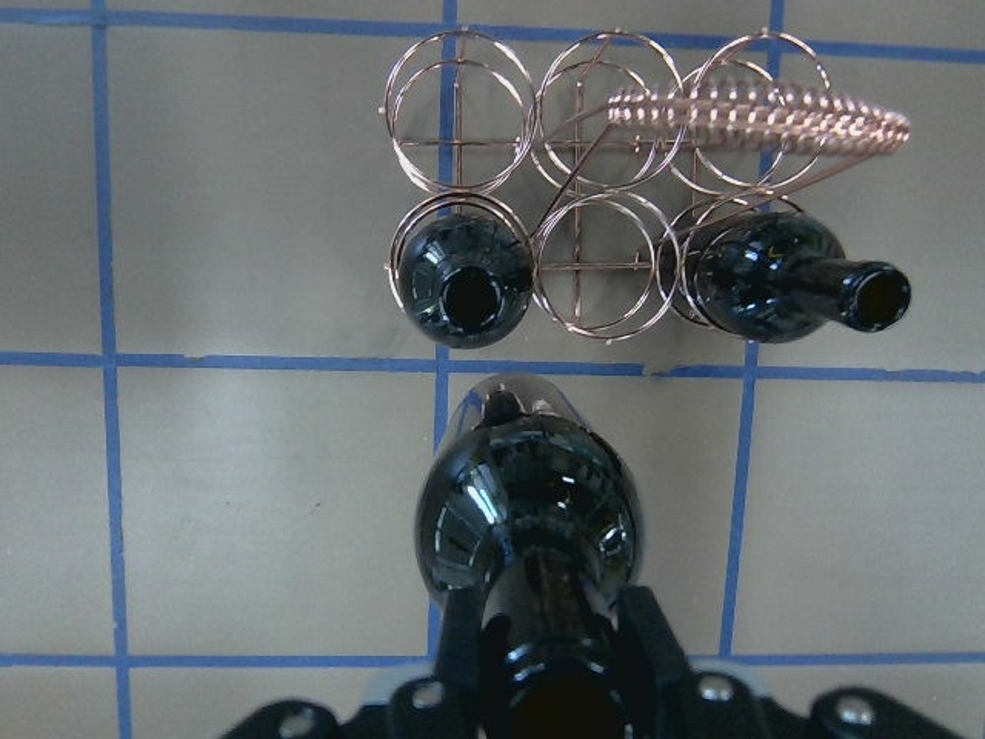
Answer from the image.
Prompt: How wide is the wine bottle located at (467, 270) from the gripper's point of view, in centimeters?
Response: 7.1 centimeters

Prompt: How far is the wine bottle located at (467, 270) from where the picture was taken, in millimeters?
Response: 276 millimeters

